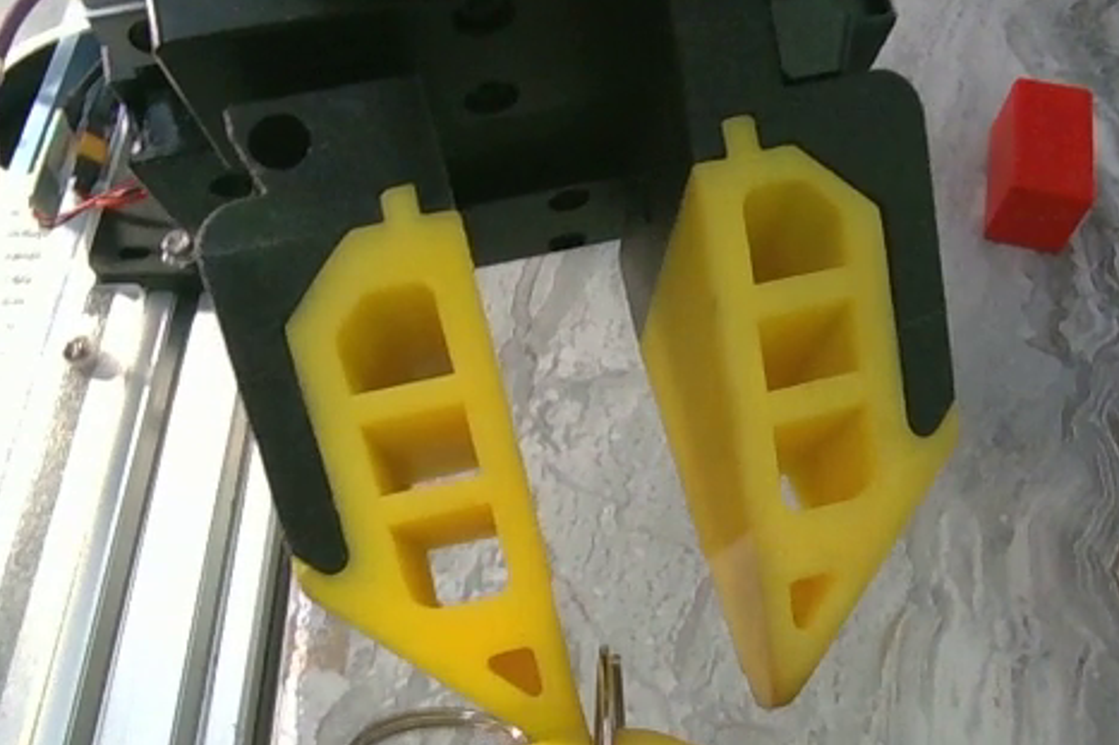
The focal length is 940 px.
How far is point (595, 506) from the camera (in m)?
0.299
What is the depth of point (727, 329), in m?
0.101
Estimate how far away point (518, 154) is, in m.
0.127
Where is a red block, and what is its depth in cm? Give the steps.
Position in the image: (1038, 202)
Edge pixels: (1036, 249), (1047, 82)
Apparent size = √((1047 − 1036)² + (249 − 82)²) = 167 px
True size ≈ 6.5 cm
Depth = focal length × true size / apparent size = 940 × 6.5 / 167 = 36.6 cm
